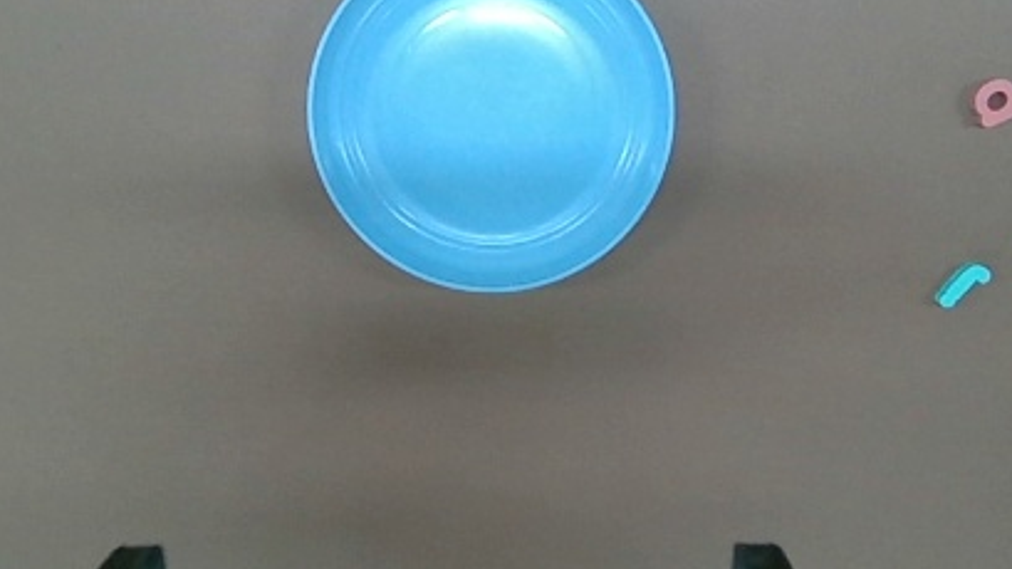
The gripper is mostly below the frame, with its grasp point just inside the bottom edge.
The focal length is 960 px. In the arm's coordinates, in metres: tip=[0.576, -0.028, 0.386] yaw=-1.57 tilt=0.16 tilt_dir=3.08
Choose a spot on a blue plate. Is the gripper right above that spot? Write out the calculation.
Blue plate: at (488, 110)
Where the gripper would land: (500, 147)
Error right in the picture ≈ -0.006 m
Error up in the picture ≈ 0.021 m
Picture right, in the arm's axes = (cos(yaw), sin(yaw)) = (cos(-1.57), sin(-1.57)) = (0.001, -1.000)
Picture up, in the arm's axes = (-sin(yaw), cos(yaw)) = (1.000, 0.001)
Move = error right × picture right + error up × picture up = -0.006 × (0.001, -1.000) + 0.021 × (1.000, 0.001) = (0.021, 0.006) m
Target = tip + move = (0.576, -0.028) + (0.021, 0.006) = (0.597, -0.022) m
Length of the move = √(0.021² + 0.006²) = 0.022 m
Lined up (within 0.02 m)? 0.022 ≥ 0.02, so no
